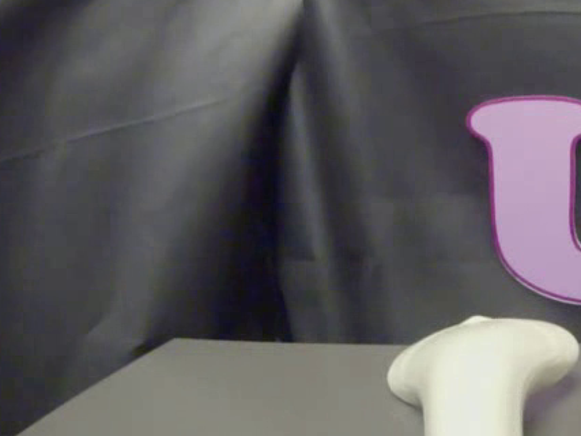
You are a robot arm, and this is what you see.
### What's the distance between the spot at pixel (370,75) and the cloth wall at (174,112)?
The estimated distance from the cloth wall at (174,112) to the spot at pixel (370,75) is 24.8 cm.

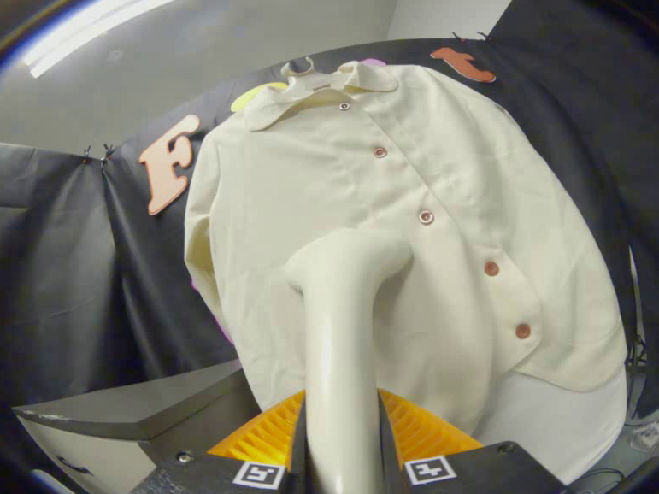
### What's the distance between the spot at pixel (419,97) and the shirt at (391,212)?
The estimated distance from the shirt at (391,212) to the spot at pixel (419,97) is 21.8 cm.

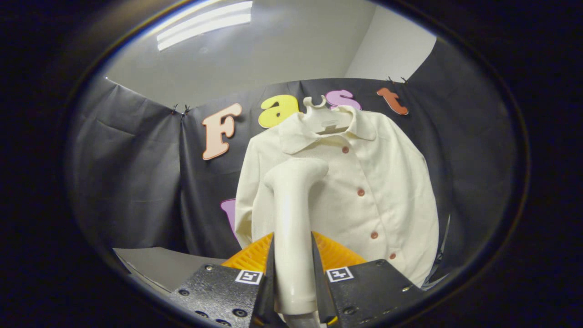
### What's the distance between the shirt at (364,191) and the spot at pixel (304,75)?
The estimated distance from the spot at pixel (304,75) to the shirt at (364,191) is 234.5 cm.

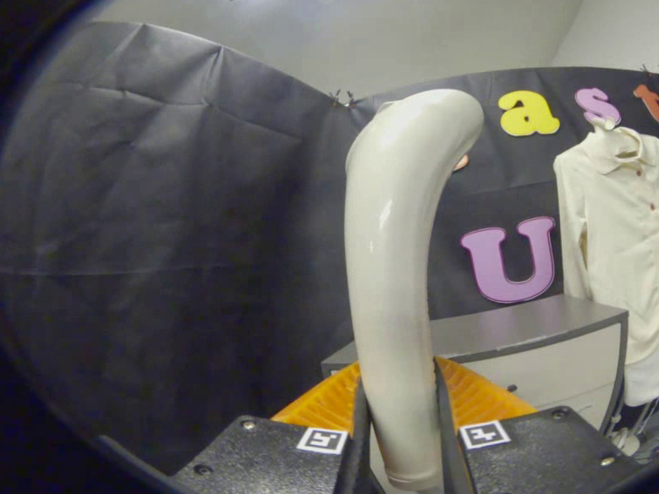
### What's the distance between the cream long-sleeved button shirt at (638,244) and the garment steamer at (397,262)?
The estimated distance from the garment steamer at (397,262) to the cream long-sleeved button shirt at (638,244) is 62.4 cm.

